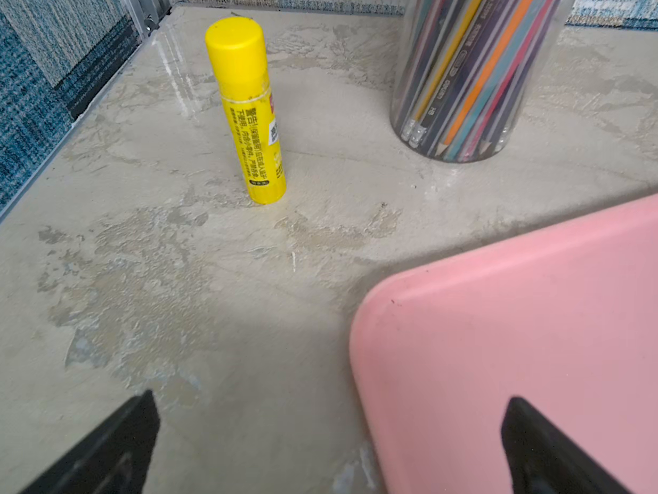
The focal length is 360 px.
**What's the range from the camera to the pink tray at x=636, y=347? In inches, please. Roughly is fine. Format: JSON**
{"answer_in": 7}

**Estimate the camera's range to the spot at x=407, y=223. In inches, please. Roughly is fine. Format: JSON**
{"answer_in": 8}

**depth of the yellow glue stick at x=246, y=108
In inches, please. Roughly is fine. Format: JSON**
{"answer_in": 6}

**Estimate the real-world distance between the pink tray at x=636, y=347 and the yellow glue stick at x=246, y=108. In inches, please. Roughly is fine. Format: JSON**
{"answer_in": 8}

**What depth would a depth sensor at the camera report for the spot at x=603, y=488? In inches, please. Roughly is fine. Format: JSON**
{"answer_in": 3}

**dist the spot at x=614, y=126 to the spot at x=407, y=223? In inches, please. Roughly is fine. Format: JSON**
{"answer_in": 7}

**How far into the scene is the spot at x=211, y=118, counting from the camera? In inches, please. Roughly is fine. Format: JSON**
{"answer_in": 10}

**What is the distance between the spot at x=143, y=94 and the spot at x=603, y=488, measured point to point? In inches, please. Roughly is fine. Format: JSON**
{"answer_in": 13}

